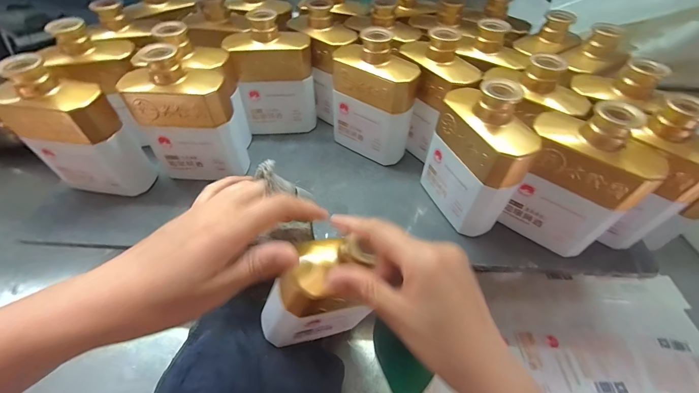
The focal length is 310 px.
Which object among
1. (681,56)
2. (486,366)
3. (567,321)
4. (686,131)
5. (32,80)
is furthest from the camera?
(681,56)

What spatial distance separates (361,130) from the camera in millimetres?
439

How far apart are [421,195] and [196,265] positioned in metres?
0.311

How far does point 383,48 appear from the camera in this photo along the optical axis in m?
0.368

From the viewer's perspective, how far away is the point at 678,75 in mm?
544

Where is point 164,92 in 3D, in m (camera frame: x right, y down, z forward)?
(-0.203, -0.114, 0.343)

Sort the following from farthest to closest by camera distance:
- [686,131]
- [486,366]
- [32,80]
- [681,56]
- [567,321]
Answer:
[681,56], [567,321], [32,80], [686,131], [486,366]

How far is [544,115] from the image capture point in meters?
0.315

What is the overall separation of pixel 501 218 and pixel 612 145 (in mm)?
137

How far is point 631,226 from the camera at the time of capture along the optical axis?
34.5 cm

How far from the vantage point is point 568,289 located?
0.469 metres

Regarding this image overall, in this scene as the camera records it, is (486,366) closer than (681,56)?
Yes

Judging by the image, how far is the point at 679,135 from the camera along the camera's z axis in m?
0.283

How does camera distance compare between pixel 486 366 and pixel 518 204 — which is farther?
pixel 518 204

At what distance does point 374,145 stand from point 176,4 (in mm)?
385

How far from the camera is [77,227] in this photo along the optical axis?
15.64 inches

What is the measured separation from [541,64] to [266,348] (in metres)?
0.418

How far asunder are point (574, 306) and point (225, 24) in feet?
2.124

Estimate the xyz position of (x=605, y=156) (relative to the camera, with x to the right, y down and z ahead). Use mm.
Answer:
(229, -36, 280)

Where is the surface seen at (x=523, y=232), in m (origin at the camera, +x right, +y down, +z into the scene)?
(0.209, 0.044, 0.376)

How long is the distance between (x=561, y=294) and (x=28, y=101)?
0.705m

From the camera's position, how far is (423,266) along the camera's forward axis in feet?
0.636

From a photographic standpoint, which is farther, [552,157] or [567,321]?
[567,321]
